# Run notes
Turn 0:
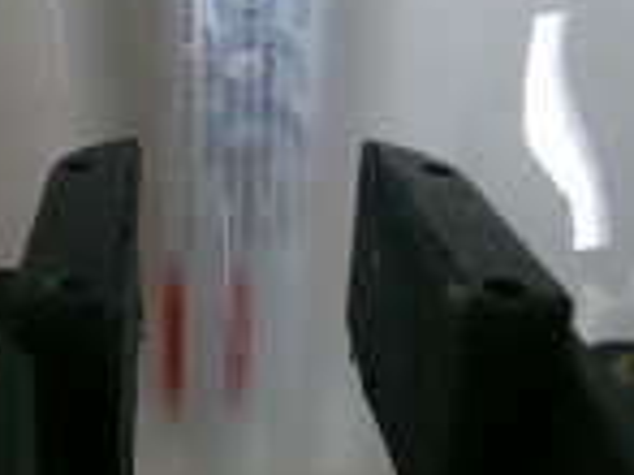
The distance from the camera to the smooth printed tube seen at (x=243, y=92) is 6.8 inches.
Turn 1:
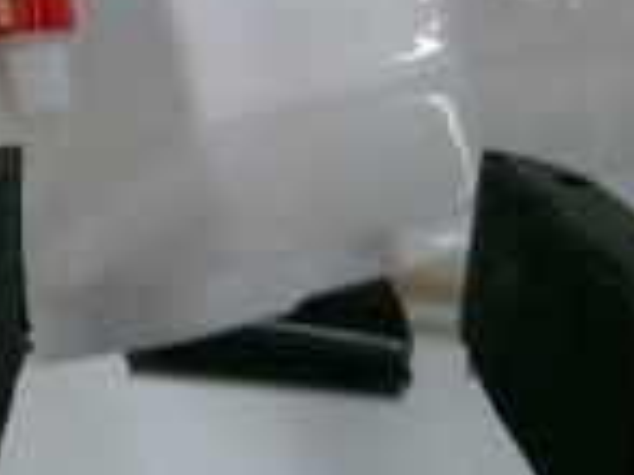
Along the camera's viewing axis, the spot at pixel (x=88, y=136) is 9.3 inches out.
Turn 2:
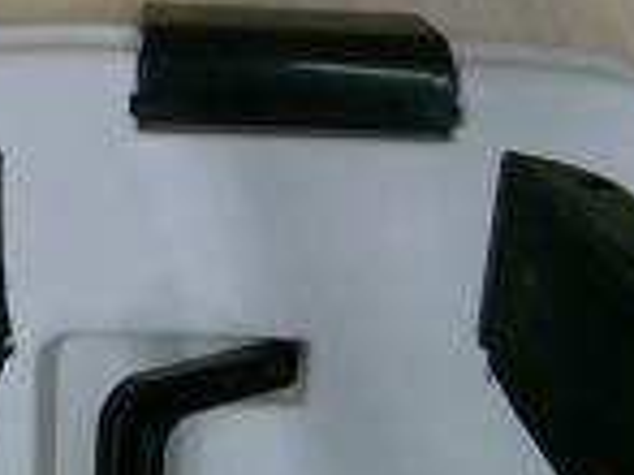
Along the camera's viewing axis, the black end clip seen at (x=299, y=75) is 7.7 inches out.
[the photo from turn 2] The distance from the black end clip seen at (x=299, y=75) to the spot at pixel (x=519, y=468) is 4.1 inches.
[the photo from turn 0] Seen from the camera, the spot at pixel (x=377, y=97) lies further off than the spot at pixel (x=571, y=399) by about 4.1 inches.
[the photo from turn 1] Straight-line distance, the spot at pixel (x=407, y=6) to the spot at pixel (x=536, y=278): 6.8 inches.
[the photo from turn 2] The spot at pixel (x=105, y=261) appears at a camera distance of 7.7 inches.
